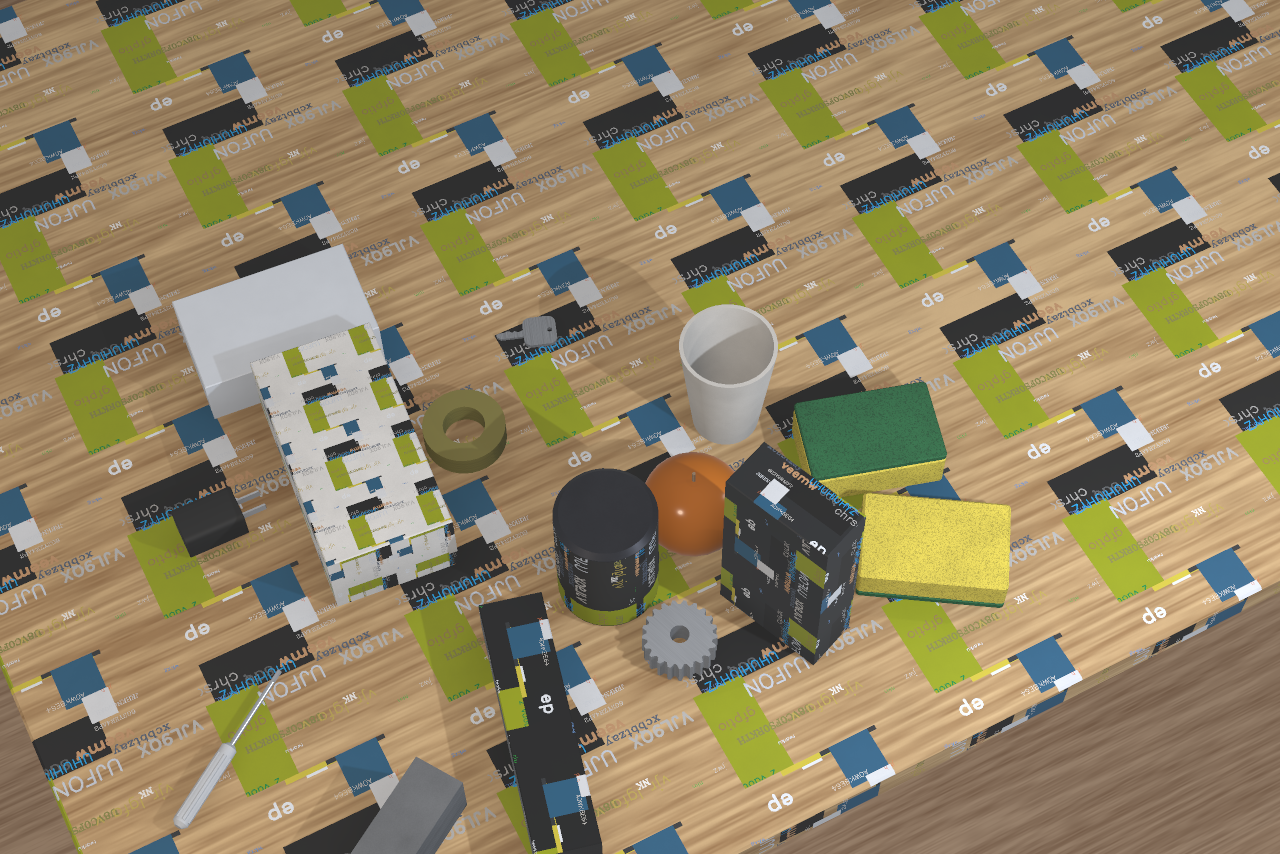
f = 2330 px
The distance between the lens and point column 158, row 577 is 172 cm.
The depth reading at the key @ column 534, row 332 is 182 cm.
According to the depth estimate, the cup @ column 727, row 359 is 176 cm from the camera.
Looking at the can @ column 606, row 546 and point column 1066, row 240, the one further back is point column 1066, row 240.
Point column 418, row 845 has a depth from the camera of 157 cm.
